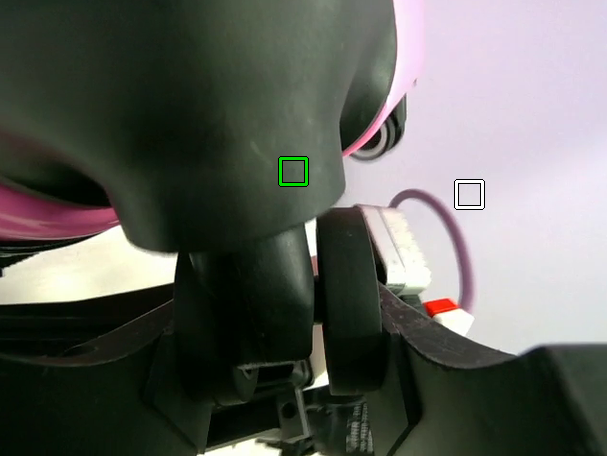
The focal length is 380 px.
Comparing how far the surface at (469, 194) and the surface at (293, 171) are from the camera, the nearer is the surface at (293, 171).
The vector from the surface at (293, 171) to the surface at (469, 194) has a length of 0.692 meters.
